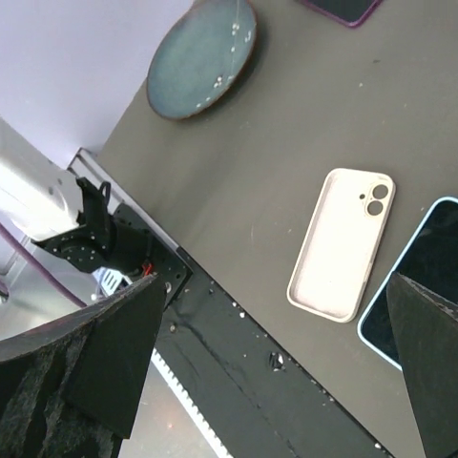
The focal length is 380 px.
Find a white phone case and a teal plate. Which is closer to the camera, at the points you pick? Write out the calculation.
White phone case: at (343, 243), depth ≈ 38.1 cm
Teal plate: at (201, 55), depth ≈ 57.9 cm
Depths: 38.1 < 57.9
Closer to the camera: white phone case
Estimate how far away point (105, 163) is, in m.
0.65
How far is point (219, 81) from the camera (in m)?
0.54
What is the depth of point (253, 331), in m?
0.41
